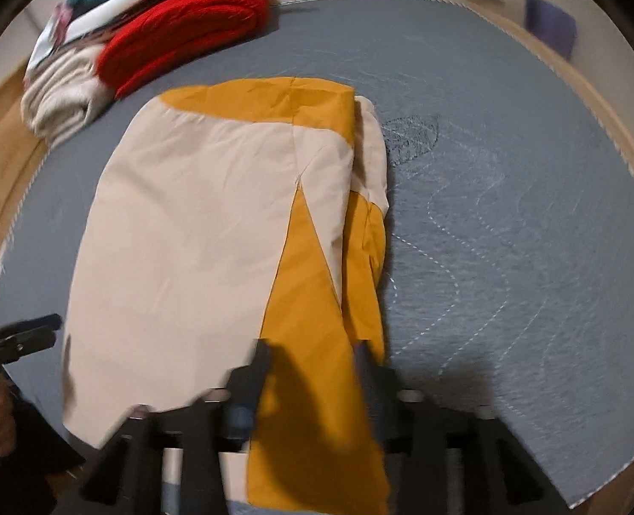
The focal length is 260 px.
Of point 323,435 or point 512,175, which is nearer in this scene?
point 323,435

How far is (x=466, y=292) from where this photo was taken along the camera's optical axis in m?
0.193

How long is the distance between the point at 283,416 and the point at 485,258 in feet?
0.668

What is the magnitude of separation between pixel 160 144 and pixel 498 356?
0.361 m

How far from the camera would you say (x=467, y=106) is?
28.2 centimetres

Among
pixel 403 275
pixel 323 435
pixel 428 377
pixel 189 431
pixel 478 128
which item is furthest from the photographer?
pixel 478 128

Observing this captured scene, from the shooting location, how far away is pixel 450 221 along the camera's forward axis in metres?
0.221

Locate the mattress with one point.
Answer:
(501,242)

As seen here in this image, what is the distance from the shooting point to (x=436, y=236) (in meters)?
0.218

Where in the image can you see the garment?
(208, 225)

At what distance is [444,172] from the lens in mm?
243

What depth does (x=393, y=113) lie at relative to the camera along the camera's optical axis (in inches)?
11.40

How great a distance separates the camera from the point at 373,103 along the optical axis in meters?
0.303

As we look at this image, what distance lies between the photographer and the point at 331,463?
0.108 meters

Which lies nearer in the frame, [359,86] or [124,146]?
[124,146]

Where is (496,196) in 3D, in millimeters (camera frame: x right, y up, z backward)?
(185, 67, -222)

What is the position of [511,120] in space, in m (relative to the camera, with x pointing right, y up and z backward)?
(0.278, 0.202, -0.262)

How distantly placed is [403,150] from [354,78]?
0.182m

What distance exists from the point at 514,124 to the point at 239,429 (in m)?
0.434
